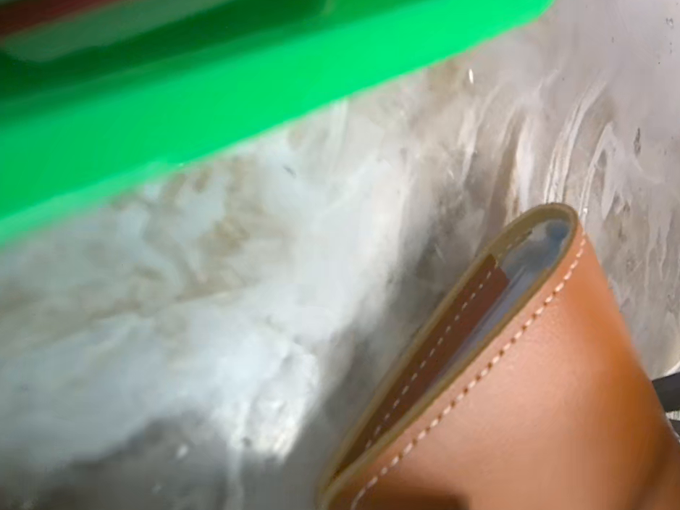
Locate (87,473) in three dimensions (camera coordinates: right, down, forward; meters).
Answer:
(-0.031, 0.026, 0.072)

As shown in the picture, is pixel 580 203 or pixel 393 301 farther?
pixel 580 203

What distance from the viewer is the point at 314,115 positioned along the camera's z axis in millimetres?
89

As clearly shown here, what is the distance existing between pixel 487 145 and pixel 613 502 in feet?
0.286

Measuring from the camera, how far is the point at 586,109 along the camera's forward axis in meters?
0.142

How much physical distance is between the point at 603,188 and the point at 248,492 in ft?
0.440

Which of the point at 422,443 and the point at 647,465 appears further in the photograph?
the point at 647,465

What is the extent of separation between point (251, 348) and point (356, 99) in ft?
0.150

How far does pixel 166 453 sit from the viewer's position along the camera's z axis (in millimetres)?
77

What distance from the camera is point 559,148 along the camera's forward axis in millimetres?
133

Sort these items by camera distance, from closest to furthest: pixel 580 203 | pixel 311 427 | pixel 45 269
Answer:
pixel 45 269
pixel 311 427
pixel 580 203

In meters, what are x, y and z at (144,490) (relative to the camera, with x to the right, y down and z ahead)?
(-0.026, 0.031, 0.076)

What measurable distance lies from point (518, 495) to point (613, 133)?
0.391ft

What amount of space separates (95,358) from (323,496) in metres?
0.043

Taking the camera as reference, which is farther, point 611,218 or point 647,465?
point 611,218

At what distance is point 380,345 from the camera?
0.322 ft

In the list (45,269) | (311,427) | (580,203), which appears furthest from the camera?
(580,203)

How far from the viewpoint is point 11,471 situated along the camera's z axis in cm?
6.8

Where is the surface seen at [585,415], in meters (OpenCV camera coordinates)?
(0.053, 0.033, 0.096)

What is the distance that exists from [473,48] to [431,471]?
8.8cm

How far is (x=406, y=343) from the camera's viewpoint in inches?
4.00

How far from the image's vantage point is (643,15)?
6.49 inches

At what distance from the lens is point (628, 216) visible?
0.160 meters
